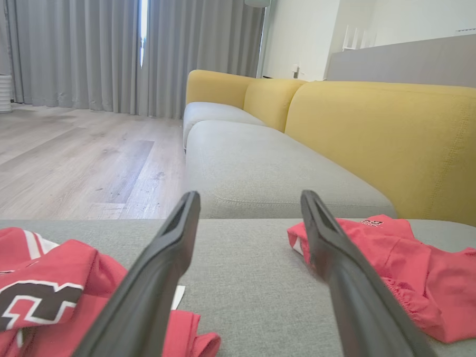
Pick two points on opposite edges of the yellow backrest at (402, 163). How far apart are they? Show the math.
Real size ≈ 40.5 cm
Edge pixels: (396, 208), (414, 84)
Apparent size = √((414 − 396)² + (208 − 84)²) = 125 px
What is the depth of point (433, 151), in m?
0.681
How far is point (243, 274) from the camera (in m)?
0.290
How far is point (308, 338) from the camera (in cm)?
22.3
